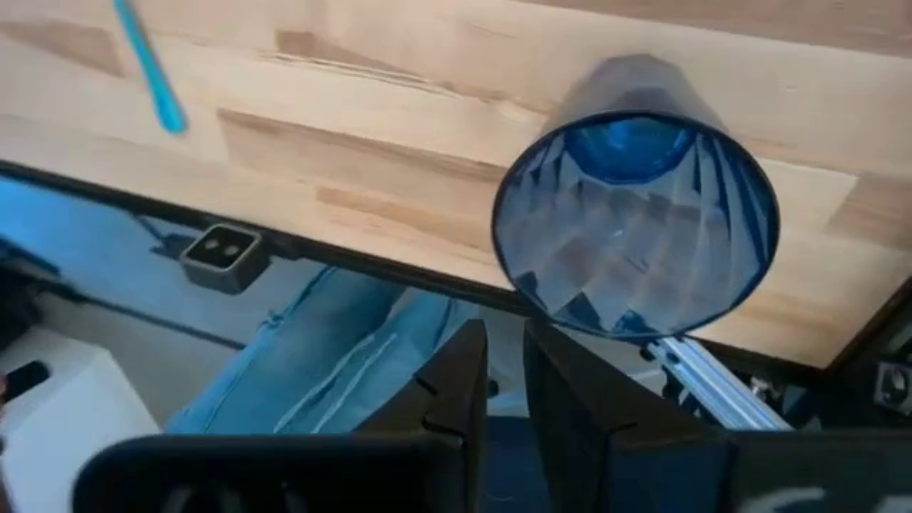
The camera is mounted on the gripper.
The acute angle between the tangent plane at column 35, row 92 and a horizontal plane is 0°.
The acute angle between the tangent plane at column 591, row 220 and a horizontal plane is 88°.
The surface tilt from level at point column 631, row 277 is 86°.
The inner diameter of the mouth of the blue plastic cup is 0.078 metres.
